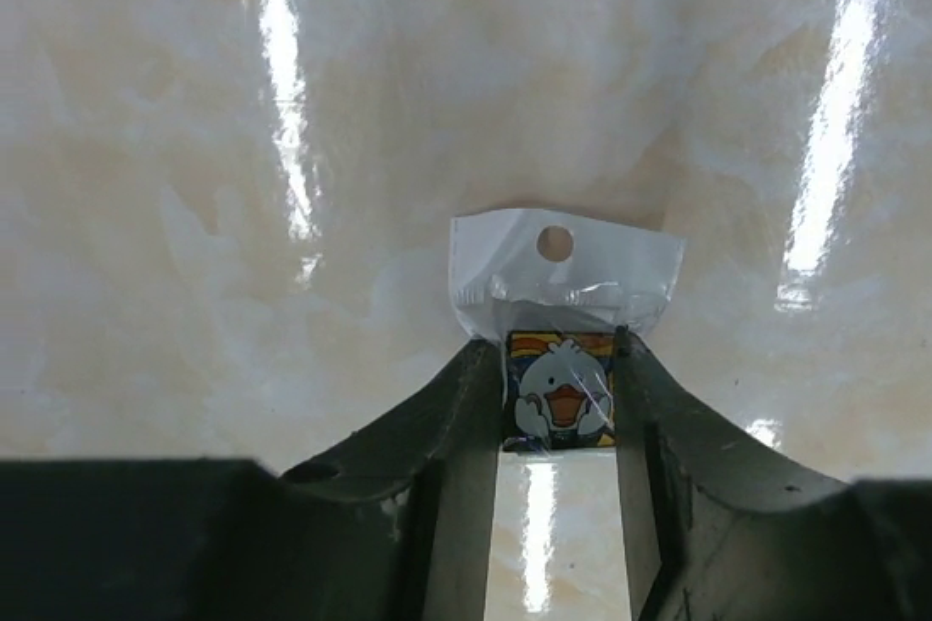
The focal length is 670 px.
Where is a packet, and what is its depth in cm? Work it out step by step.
Location: (545, 284)
Opposite edges: (567, 214), (567, 448)
Span in pixels = 448 - 214 = 234 px
Physical span ≈ 4.8 cm
Distance = focal length · physical span / span in pixels = 670 · 4.8 / 234 = 13.7 cm
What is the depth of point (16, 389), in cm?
16.6
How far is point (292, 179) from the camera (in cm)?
14.0
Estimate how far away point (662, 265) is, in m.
0.14
